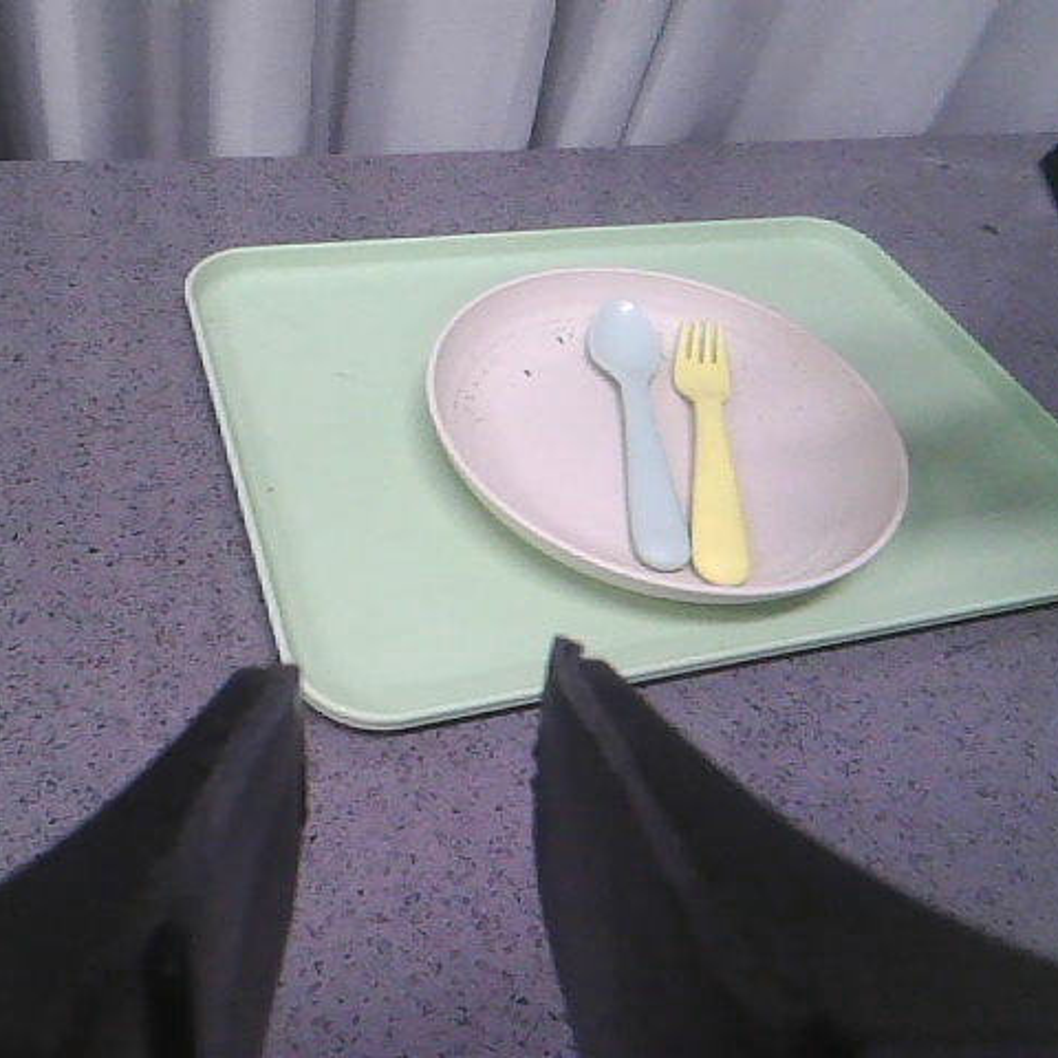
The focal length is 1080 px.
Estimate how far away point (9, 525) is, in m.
0.396
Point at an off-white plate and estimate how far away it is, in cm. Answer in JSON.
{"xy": [523, 413], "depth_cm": 47.0}
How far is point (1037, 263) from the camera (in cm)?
63.7
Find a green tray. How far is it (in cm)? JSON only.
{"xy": [415, 616], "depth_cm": 38.9}
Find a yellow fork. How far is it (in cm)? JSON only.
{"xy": [699, 362], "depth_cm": 50.2}
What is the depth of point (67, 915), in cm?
6.9
